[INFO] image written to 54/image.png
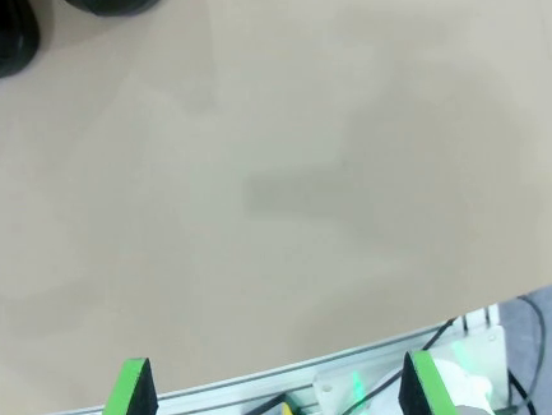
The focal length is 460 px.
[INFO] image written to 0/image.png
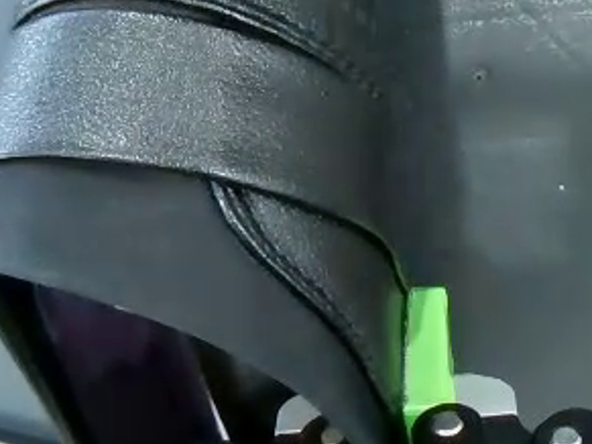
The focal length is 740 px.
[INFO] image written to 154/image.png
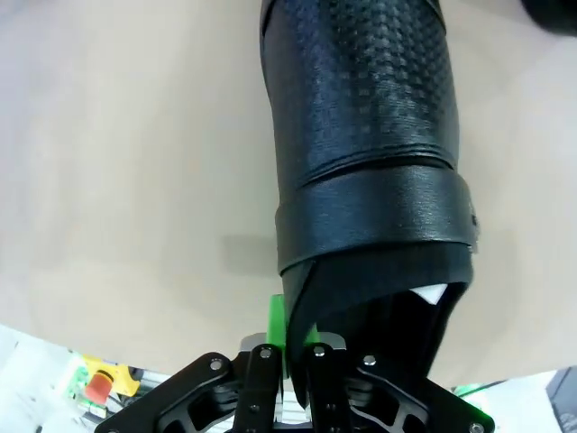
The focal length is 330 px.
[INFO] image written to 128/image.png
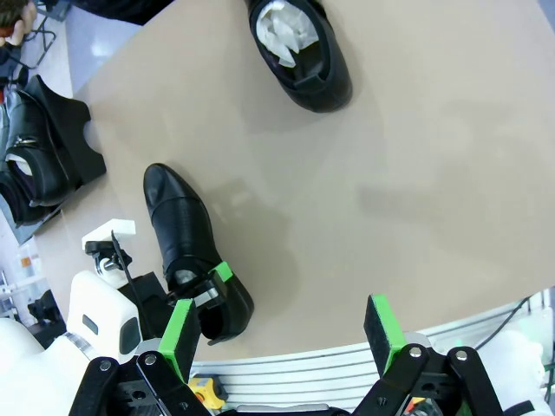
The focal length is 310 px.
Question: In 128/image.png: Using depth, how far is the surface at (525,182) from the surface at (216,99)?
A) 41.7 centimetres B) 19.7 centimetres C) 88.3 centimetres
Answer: A) 41.7 centimetres

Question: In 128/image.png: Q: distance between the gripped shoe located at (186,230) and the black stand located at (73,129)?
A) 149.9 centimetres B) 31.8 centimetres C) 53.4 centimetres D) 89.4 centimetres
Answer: B) 31.8 centimetres

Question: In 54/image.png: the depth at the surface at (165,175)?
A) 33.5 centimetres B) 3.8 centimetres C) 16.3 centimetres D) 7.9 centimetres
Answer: A) 33.5 centimetres

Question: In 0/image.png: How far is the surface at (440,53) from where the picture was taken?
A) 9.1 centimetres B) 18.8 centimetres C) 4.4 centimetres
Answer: B) 18.8 centimetres

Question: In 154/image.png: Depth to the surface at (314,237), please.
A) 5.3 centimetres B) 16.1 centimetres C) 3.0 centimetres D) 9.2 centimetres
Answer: D) 9.2 centimetres

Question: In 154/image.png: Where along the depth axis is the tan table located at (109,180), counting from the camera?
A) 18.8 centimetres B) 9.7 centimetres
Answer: A) 18.8 centimetres

